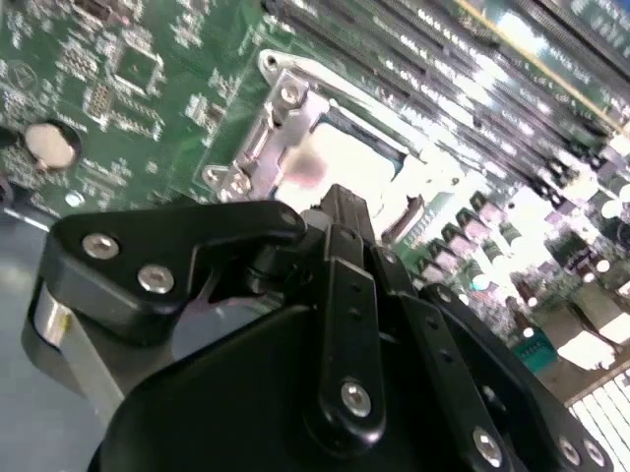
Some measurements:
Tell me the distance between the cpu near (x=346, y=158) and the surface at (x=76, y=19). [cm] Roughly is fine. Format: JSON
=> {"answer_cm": 12}
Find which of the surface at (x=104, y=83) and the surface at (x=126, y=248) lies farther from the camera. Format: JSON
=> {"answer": "surface at (x=104, y=83)"}
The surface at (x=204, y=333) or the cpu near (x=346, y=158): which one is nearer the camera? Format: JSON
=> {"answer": "cpu near (x=346, y=158)"}
